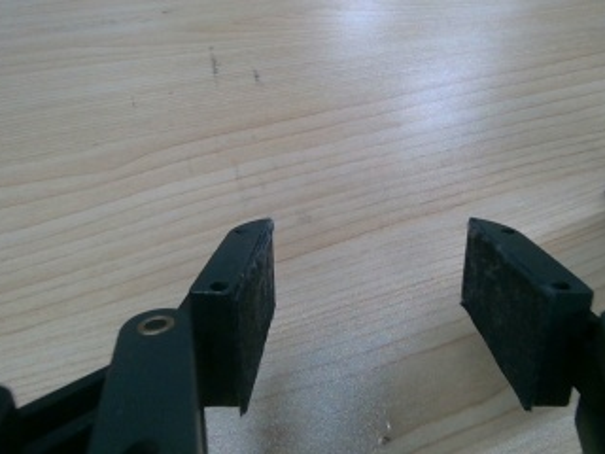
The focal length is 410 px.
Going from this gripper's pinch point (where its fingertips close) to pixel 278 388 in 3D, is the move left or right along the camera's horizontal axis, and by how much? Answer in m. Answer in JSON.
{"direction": "left", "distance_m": 0.023}

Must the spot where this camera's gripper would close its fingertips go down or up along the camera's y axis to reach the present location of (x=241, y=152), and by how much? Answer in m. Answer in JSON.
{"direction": "up", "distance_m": 0.041}

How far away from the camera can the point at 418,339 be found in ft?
0.42

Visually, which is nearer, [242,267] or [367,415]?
[242,267]

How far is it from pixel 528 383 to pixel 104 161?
0.589 feet

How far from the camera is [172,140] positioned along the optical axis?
0.19 m

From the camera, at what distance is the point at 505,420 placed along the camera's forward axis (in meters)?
0.11

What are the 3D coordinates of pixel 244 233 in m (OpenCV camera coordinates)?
(-0.013, 0.001, 0.095)

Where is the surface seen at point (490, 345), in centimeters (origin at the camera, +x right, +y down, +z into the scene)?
(4.3, 2.7, 9.0)

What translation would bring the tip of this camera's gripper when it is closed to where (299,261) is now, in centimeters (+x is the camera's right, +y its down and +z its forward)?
(-1.8, 0.5, 3.5)

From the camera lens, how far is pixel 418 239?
0.494 ft

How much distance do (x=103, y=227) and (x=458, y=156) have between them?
14.9 centimetres

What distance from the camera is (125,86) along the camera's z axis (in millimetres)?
221

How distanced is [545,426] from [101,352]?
132 millimetres

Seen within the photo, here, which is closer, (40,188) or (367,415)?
(367,415)

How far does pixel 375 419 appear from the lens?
0.11 m

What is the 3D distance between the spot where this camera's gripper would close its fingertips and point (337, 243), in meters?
0.04

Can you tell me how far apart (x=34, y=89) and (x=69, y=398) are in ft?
0.69

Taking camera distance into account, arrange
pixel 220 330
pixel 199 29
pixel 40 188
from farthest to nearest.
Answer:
pixel 199 29
pixel 40 188
pixel 220 330

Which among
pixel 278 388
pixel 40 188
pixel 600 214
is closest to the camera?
pixel 278 388

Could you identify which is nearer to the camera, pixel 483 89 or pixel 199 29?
pixel 483 89

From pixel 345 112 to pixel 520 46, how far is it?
0.12 metres

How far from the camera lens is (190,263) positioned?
0.491ft

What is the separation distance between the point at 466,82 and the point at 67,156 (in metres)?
0.20

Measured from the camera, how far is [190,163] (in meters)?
0.18

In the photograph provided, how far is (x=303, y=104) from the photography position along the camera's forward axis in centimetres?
20.4

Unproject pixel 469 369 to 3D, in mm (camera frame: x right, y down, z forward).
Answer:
(50, 43, 120)
